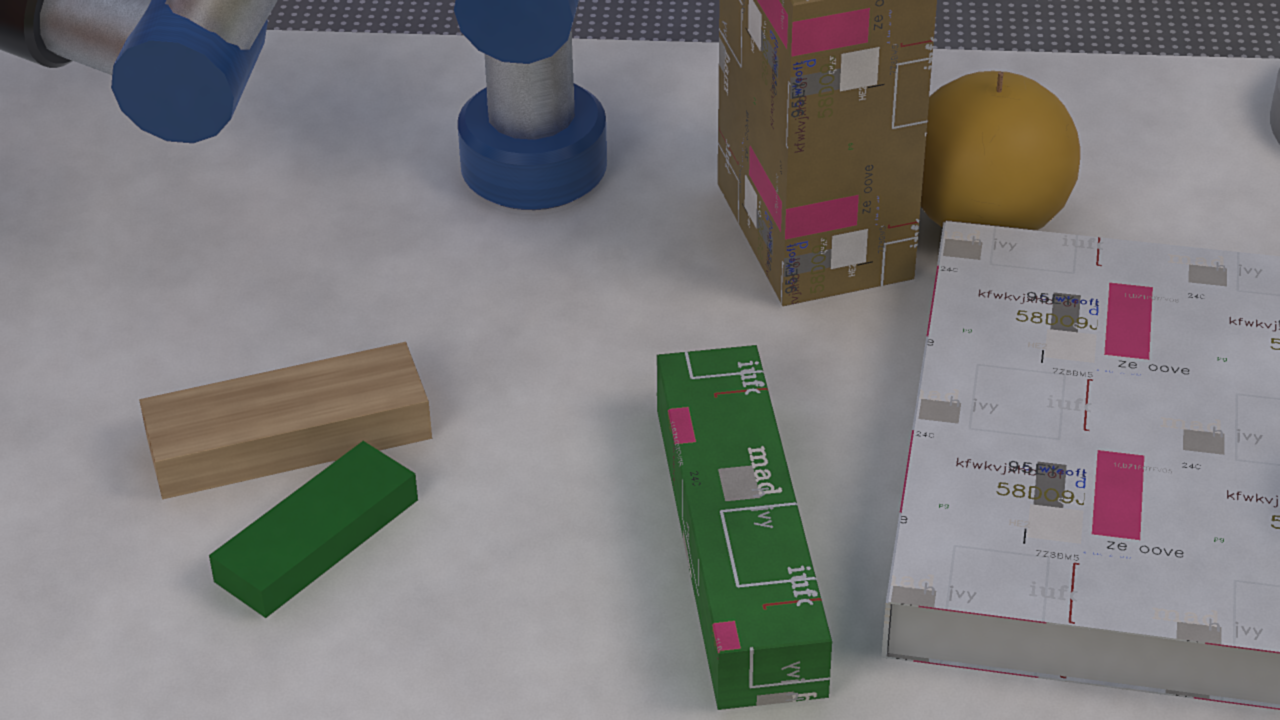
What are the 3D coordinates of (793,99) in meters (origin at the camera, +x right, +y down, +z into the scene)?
(0.067, -0.115, 1.082)

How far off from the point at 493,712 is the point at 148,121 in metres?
0.326

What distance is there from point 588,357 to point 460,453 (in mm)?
84

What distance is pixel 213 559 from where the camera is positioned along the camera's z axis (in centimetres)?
102.3

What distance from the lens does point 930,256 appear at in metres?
1.189

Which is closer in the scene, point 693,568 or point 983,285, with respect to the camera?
point 693,568

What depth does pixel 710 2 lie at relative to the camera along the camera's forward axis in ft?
9.971

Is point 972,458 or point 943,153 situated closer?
point 972,458

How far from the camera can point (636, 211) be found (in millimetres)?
1218

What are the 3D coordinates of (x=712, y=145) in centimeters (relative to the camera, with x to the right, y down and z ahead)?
(3.7, -11.0, 125.8)

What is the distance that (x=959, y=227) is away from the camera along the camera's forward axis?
1.152m

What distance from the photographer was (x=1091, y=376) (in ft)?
3.522

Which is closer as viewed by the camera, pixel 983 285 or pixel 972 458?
pixel 972 458

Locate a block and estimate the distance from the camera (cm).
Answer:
(313,528), 103.4 cm

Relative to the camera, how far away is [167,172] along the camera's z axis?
124.6cm

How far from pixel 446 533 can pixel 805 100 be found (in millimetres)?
246

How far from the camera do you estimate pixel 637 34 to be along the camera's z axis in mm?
2989

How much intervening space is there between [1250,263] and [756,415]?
25.1 cm
